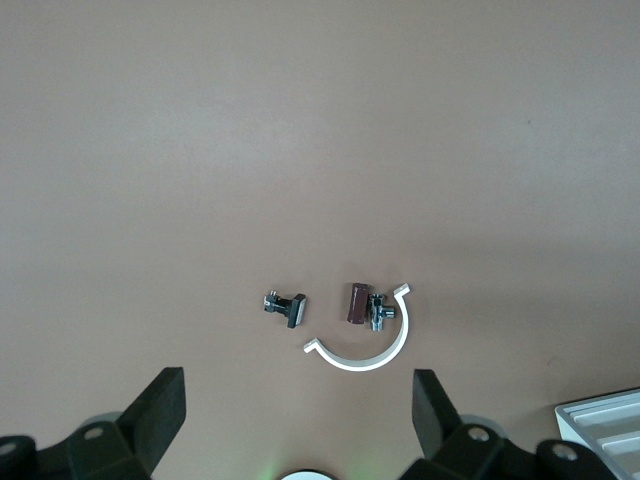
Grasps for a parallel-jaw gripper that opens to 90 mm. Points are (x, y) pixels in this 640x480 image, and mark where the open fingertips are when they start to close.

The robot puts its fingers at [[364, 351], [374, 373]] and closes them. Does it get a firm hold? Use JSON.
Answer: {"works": true}

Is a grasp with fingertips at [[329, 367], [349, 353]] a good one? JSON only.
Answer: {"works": true}

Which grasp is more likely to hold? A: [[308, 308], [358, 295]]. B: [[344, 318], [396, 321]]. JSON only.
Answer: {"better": "B", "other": "finger_hits_object"}

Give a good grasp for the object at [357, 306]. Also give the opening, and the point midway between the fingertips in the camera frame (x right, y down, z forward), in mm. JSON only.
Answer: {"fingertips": [[346, 325], [384, 288]], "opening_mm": 88, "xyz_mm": [69, 103, 630]}

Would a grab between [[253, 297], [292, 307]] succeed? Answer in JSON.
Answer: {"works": false, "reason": "finger_hits_object"}

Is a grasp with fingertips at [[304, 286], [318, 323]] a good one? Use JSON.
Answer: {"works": false, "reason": "slips"}

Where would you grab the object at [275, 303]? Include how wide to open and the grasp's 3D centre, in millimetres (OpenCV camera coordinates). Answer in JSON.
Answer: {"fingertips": [[286, 334], [291, 283]], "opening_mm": 88, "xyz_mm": [-55, 106, 637]}

